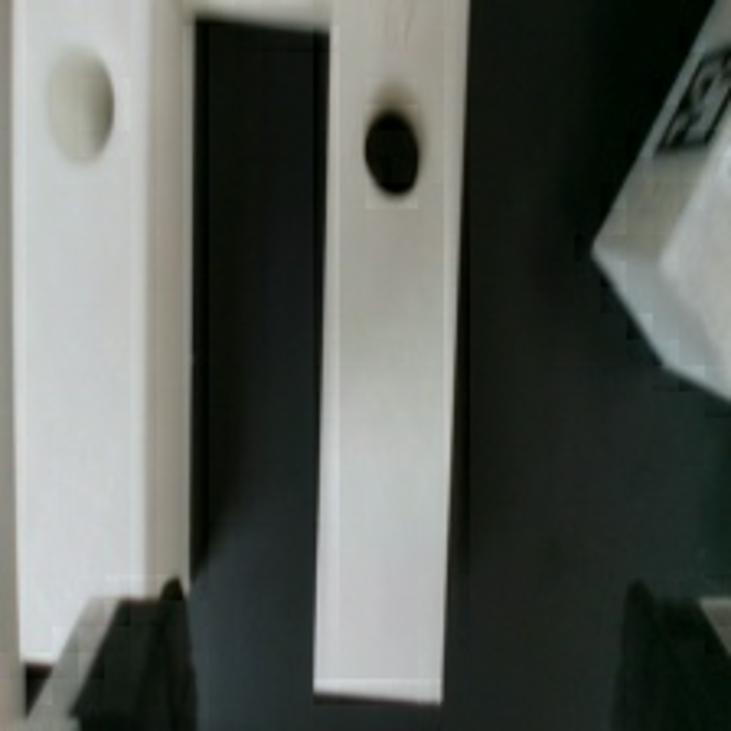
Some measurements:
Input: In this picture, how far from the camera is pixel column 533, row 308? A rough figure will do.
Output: 15 centimeters, roughly.
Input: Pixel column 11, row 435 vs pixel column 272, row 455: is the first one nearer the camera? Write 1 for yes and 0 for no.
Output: 1
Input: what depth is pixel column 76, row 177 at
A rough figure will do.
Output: Its depth is about 12 centimeters.
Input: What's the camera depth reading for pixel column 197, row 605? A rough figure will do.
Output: Depth: 15 centimeters.
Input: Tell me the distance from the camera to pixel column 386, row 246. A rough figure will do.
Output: It's roughly 12 centimeters from the lens.
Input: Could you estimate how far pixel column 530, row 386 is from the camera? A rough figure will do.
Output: It's 15 centimeters away.
